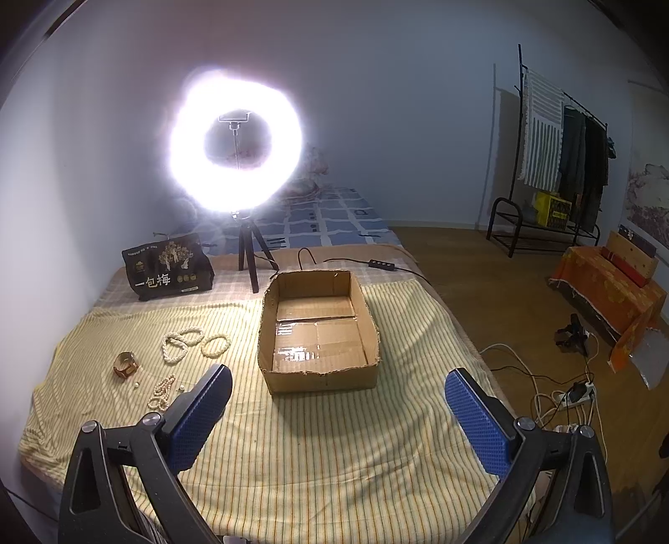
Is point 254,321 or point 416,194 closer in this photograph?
point 254,321

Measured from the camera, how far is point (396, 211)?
6.342 ft

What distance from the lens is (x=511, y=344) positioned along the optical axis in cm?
87.1

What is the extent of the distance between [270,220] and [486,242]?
1.665 m

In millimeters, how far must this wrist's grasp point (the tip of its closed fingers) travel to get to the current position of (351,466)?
232

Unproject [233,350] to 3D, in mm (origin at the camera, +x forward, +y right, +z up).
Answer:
(433, -188, -110)

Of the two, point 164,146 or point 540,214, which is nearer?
point 164,146

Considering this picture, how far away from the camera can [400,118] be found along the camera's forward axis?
1516 millimetres

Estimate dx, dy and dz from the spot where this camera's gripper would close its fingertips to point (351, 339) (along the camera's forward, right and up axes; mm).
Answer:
(331, 27, -51)

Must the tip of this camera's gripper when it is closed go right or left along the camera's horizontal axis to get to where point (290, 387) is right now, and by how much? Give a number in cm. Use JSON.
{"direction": "left", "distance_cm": 6.6}

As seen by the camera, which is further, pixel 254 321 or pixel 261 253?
pixel 261 253

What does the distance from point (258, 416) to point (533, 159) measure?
217.1 cm

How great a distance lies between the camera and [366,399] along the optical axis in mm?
356

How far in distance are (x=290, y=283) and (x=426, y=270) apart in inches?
41.66

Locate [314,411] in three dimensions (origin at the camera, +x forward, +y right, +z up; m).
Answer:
(0.340, -0.032, -0.173)

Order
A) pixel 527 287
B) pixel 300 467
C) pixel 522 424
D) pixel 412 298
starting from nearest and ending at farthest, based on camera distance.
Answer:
1. pixel 522 424
2. pixel 300 467
3. pixel 412 298
4. pixel 527 287

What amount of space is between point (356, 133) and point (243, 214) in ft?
4.637

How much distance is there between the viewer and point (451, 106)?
4.753ft

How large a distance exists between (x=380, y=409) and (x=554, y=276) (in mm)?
1622

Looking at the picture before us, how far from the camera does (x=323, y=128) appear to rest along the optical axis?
1.524 meters

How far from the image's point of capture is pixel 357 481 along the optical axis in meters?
0.251

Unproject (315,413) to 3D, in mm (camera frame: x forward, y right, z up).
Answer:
(336, -30, -175)

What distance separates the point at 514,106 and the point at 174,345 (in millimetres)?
2719

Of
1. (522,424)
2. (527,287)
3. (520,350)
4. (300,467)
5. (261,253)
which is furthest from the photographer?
(527,287)

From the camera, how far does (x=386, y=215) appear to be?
76.58 inches

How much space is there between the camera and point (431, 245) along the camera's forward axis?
5.576ft

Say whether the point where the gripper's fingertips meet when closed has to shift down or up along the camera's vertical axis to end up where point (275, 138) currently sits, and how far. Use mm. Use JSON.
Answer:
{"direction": "up", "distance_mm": 356}
